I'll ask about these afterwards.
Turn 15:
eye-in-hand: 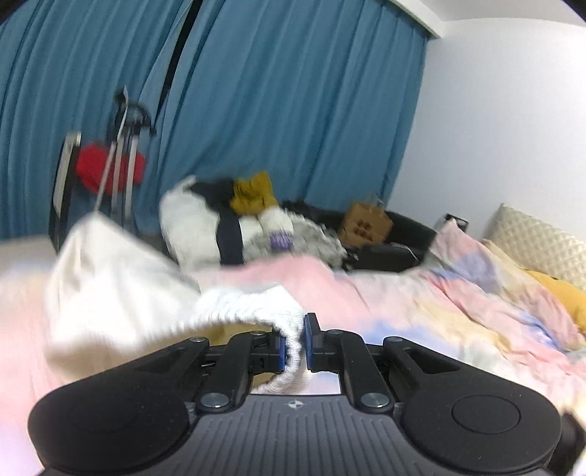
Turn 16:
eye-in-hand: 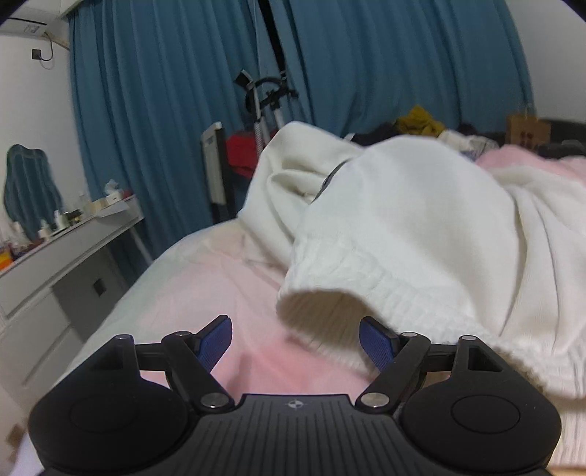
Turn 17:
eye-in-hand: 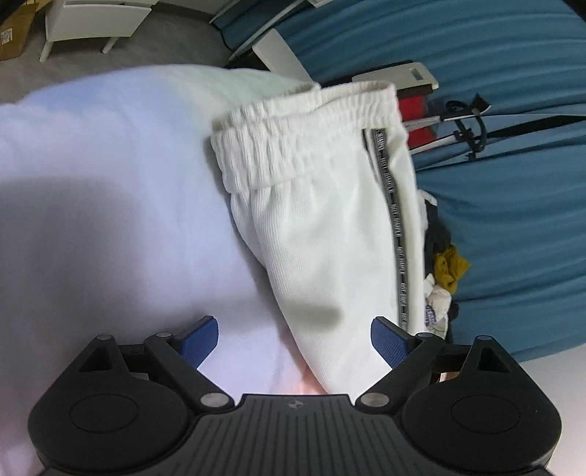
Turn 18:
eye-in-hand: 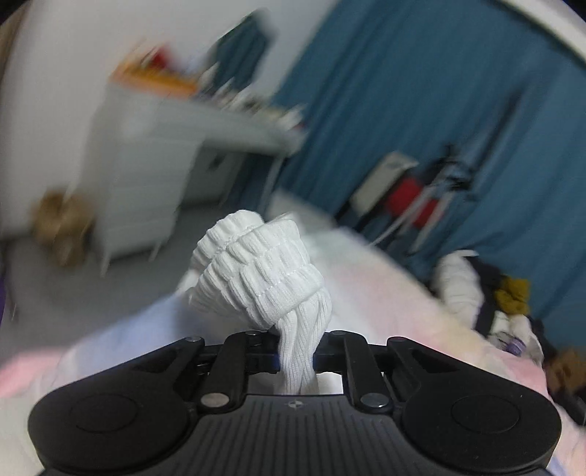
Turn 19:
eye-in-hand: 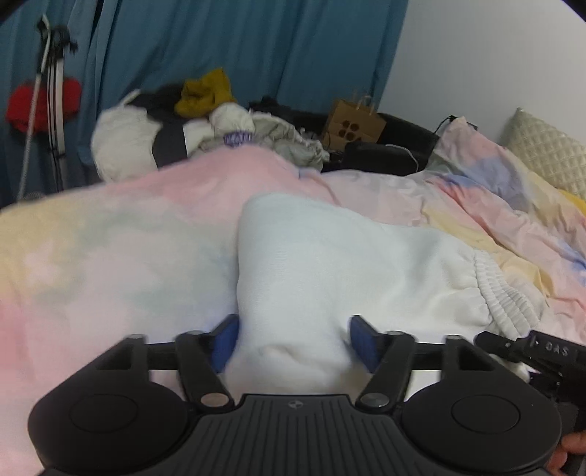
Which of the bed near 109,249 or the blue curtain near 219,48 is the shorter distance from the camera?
The closer one is the bed.
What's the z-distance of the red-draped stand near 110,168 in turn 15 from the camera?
It's 3.4 ft away.
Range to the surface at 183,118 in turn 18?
It's roughly 2.8 ft from the lens.
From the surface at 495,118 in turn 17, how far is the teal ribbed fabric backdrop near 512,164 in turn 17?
Estimated: 0.9 ft.
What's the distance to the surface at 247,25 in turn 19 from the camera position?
It's about 3.3 ft away.
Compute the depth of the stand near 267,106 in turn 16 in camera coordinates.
Maybe 3.6 ft.
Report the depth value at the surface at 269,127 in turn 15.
Close to 4.8 ft.
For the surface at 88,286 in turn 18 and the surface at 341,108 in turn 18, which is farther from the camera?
The surface at 341,108 in turn 18 is farther.
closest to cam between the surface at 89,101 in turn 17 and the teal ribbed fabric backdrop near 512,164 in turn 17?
That's the surface at 89,101 in turn 17.
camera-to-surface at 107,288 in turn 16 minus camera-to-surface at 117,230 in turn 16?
About 0.7 ft further away.
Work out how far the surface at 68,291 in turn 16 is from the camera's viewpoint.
3.5 ft from the camera.
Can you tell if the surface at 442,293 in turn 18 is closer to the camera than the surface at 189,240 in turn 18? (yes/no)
Yes
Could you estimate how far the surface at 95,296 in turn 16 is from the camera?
It's roughly 4.3 ft from the lens.
